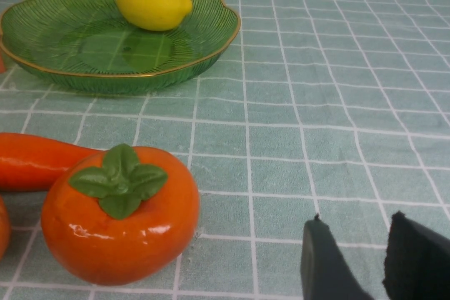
To focus on the persimmon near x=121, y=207 instead of the yellow lemon, should a photographer set the lens farther or nearer?
=> Nearer.
Which side of the persimmon would you tap to send it toward the middle of the picture, right or left?
=> Left.
If this photo were flipped left to right, which half would the yellow lemon appear in, right or left?
=> Right.
Would the yellow lemon need a longer hook than the persimmon to pull it in to the camera?
=> Yes.
